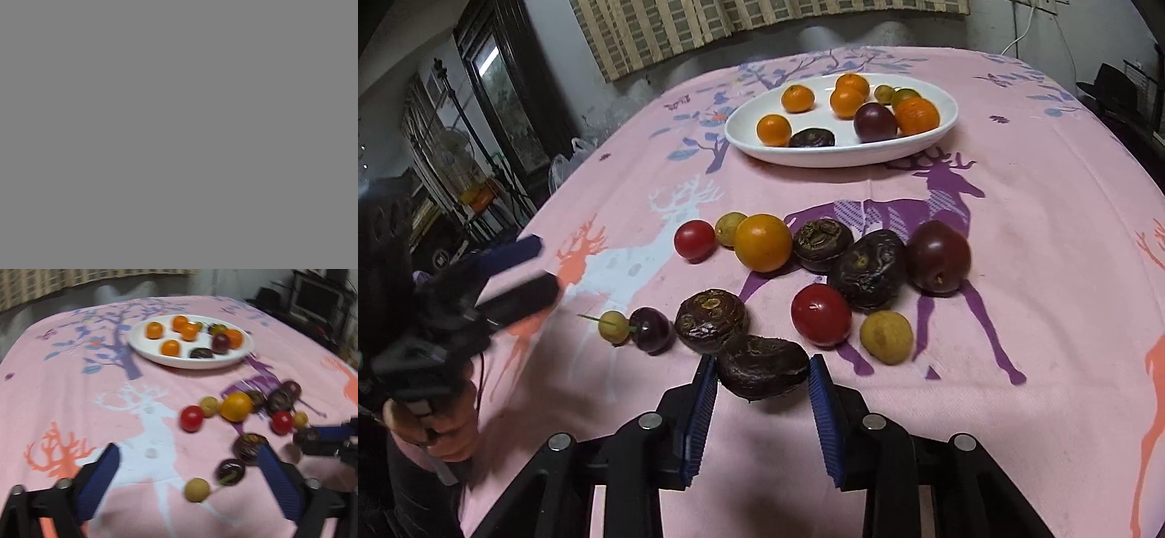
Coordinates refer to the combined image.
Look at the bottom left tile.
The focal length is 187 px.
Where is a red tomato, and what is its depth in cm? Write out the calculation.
Location: (191, 418)
Edges: (186, 432), (195, 405)
Size in the image = sqrt((195 - 186)^2 + (432 - 405)^2) = 28 px
Physical size ≈ 3.2 cm
Distance from the camera = focal length * physical size / size in the image = 187 * 3.2 / 28 = 21.4 cm
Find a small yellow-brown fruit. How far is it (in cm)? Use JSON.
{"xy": [197, 489], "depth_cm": 14.8}
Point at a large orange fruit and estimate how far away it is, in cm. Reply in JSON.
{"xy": [235, 406], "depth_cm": 22.2}
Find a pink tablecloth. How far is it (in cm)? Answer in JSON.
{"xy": [54, 408], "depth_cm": 21.7}
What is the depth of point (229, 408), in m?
0.225
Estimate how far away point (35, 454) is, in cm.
15.8
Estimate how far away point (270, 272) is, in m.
1.252
